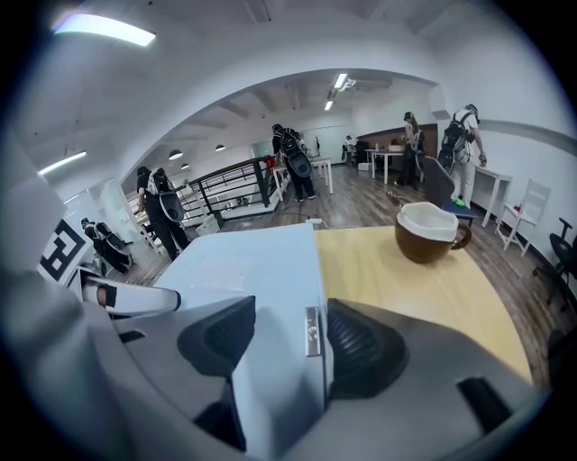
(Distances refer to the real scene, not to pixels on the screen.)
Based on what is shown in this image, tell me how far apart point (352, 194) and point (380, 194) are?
579 mm

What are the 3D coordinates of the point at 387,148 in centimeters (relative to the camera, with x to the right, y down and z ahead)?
(361.2, -315.3, 398.0)

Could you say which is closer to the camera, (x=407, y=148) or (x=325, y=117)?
(x=407, y=148)

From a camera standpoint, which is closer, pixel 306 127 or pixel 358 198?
pixel 358 198

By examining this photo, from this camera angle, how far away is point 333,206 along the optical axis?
2318 mm

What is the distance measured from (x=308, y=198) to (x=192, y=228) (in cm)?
278.6

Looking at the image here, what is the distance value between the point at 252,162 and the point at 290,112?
15.715 ft

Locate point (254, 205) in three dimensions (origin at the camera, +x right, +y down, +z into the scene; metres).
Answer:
(-0.772, -0.552, 2.784)

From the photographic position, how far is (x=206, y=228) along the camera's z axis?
2.06m

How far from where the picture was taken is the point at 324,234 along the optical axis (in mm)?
303

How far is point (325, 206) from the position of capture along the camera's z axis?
2.36 m

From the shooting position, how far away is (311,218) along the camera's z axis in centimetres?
205.0

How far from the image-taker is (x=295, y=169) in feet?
7.17

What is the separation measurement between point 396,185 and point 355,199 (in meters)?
1.47

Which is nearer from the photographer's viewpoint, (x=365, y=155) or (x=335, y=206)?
(x=335, y=206)

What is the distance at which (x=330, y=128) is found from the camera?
16.887ft

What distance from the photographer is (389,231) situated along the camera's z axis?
256mm
